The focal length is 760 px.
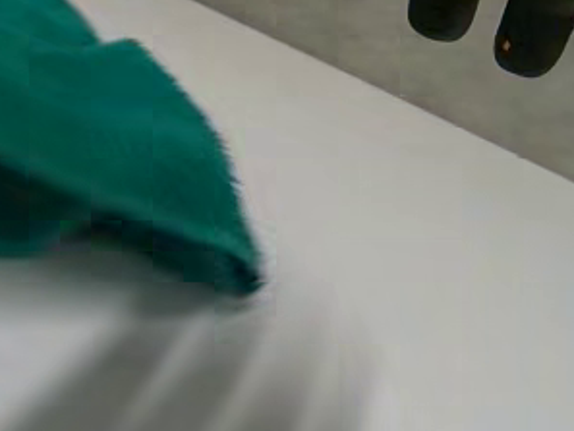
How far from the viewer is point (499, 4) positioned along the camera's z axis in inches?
26.42

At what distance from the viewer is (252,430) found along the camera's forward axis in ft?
0.822

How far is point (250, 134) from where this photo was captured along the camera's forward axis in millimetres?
502

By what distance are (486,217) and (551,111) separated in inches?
8.68

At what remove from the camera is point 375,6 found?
2.288ft

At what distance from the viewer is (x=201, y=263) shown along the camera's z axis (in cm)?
31.9

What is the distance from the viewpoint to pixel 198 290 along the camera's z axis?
29.5 cm

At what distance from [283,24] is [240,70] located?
0.426 ft

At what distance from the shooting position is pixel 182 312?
0.922 feet

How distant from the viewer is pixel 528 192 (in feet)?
1.997

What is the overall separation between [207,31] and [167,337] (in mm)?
447

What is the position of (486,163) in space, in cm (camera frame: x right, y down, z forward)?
(15.9, -4.1, 63.5)

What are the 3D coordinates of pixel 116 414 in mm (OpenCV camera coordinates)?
(-53, 62, 230)

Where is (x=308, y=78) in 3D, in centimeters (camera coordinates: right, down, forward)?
(1.7, -11.6, 65.9)

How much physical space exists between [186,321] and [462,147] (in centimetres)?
42.6

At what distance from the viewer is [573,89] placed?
683 millimetres
